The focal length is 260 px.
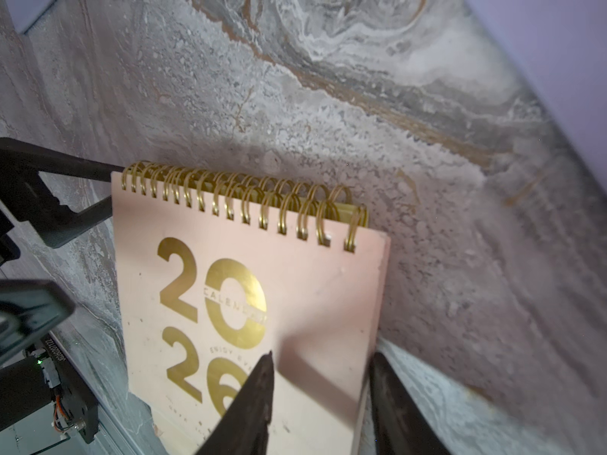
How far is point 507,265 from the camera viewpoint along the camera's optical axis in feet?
0.259

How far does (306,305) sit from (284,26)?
0.105m

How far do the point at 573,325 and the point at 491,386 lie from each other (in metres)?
0.033

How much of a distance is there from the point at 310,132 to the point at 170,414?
0.548 feet

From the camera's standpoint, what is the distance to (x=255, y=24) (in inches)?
4.40

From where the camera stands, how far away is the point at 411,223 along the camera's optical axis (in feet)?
0.302

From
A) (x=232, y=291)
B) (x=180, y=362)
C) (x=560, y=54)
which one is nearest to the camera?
(x=560, y=54)

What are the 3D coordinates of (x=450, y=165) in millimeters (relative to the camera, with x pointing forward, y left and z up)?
(82, -49, 19)

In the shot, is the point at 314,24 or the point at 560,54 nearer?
the point at 560,54

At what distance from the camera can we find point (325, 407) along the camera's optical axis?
0.095 metres

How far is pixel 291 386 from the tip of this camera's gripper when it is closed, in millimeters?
15

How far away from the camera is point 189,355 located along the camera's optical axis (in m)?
0.133

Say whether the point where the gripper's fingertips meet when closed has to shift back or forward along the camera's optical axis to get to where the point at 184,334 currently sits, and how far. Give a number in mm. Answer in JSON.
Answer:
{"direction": "forward", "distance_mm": 37}

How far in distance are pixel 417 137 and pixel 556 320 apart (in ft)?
0.227

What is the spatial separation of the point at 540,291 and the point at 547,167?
0.117ft

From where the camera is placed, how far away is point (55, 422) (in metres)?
0.362

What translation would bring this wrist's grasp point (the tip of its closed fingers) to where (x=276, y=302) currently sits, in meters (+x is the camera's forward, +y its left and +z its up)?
(0.002, 0.016, 0.023)

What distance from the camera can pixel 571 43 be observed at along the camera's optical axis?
0.060 m

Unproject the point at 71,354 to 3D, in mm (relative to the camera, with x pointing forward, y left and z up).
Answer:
(337, 286, -147)

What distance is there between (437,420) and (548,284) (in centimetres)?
6.6

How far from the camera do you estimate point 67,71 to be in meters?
0.209

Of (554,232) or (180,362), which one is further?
(180,362)

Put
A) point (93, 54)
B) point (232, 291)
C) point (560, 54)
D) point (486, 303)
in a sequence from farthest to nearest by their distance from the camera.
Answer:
point (93, 54)
point (232, 291)
point (486, 303)
point (560, 54)

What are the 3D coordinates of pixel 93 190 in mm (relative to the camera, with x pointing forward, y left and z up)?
(222, 173, 29)

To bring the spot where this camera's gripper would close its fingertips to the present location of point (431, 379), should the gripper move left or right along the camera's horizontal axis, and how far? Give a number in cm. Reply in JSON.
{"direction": "right", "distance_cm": 4.5}

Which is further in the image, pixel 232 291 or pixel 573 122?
pixel 232 291

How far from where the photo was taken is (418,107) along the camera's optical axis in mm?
84
